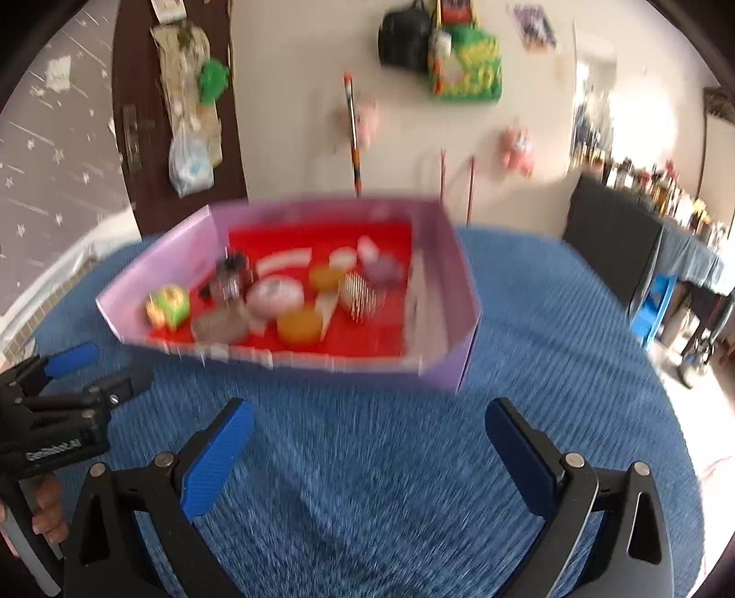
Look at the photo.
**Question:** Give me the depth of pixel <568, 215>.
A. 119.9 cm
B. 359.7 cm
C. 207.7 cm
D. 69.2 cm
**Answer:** A

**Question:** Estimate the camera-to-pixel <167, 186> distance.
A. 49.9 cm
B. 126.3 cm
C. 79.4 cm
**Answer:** C

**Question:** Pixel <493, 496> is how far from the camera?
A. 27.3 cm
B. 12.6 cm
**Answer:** B

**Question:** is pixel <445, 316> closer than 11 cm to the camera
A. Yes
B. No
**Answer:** B

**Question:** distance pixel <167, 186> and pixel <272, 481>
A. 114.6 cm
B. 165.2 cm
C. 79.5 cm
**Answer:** A

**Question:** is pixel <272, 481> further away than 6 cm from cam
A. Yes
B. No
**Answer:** A

